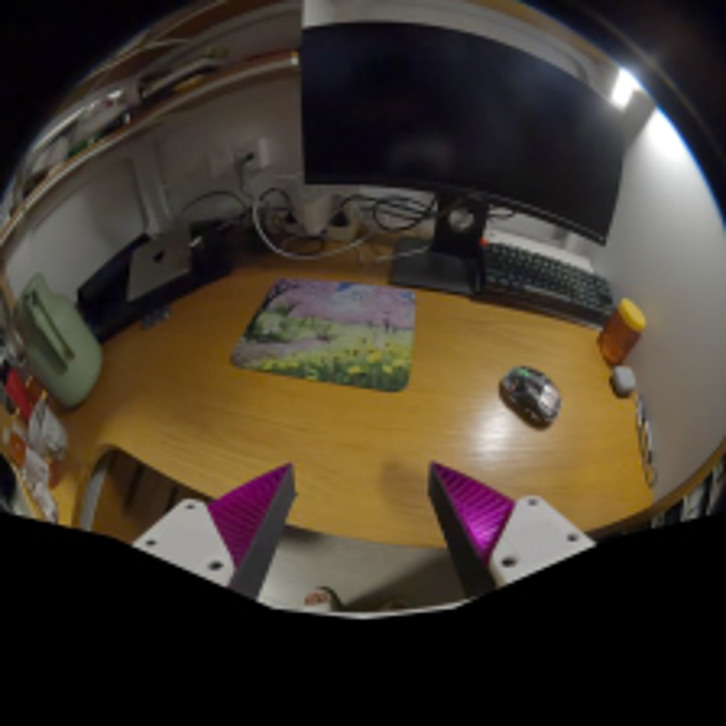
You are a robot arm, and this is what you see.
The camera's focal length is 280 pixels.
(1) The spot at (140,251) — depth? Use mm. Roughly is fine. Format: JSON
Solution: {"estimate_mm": 542}
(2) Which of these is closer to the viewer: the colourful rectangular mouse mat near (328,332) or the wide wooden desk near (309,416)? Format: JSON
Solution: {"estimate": "wide wooden desk"}
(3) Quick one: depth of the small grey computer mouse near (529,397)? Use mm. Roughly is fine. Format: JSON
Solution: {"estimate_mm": 332}
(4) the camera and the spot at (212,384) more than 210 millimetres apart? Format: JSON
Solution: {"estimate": true}
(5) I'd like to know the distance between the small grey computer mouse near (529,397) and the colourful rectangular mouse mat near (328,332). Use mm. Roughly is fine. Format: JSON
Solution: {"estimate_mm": 308}
